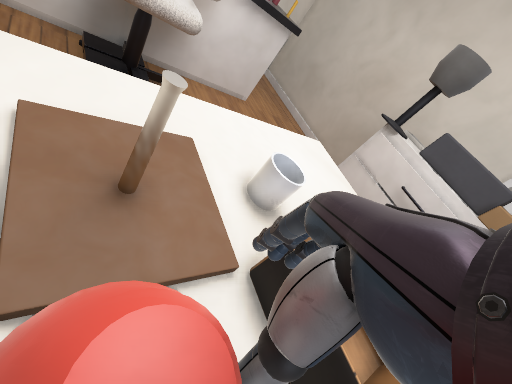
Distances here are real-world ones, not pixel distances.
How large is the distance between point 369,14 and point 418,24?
590 mm

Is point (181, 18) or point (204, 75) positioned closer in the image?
point (181, 18)

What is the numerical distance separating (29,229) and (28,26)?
1.990 meters

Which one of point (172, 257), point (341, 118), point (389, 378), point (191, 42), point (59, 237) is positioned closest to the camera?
point (59, 237)

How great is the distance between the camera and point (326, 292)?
7.0cm

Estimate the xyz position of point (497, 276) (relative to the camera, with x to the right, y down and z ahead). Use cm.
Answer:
(3.6, 1.3, 3.7)

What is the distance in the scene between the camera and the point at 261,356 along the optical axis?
0.273 feet

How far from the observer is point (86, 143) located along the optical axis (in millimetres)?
296

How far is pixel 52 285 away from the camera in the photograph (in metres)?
0.197

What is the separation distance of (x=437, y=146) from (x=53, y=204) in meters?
1.972

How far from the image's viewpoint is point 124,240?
9.92 inches

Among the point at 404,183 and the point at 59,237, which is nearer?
the point at 59,237

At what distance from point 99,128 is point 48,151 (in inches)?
2.88

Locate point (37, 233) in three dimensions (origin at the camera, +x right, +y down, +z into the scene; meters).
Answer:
(-0.189, 0.036, 0.212)

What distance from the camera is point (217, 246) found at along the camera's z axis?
0.316 m

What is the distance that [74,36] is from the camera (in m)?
1.662

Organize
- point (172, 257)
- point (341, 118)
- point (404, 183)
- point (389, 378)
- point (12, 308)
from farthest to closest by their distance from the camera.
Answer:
point (341, 118)
point (404, 183)
point (389, 378)
point (172, 257)
point (12, 308)

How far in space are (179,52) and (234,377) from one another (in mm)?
2421

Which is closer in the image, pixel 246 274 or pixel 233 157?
pixel 246 274

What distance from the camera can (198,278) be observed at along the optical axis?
11.27 inches

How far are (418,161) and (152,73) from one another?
1.956 meters

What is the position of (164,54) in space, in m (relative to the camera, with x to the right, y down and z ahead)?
(-0.751, -1.129, 2.019)

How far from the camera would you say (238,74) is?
242.9 cm
